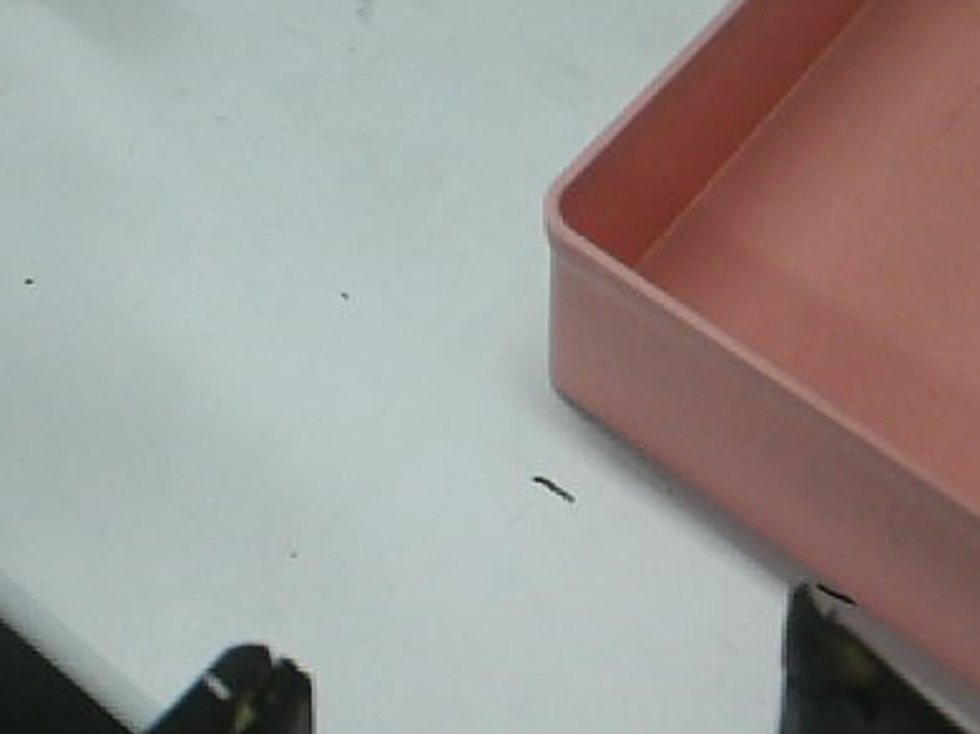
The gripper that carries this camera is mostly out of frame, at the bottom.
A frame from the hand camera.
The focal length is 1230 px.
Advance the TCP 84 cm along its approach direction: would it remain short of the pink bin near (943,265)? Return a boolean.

False

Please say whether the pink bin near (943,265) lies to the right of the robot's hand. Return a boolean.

True

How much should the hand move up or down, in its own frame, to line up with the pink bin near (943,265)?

4.7 cm down

